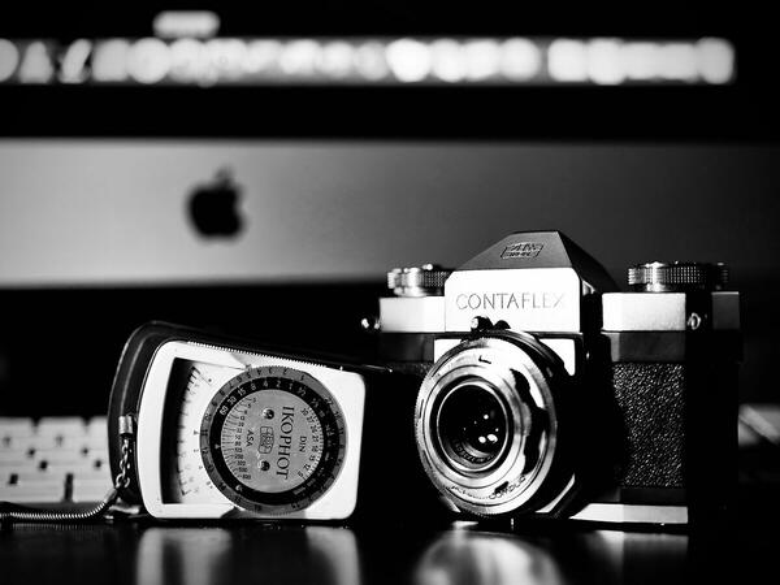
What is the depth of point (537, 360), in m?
0.612
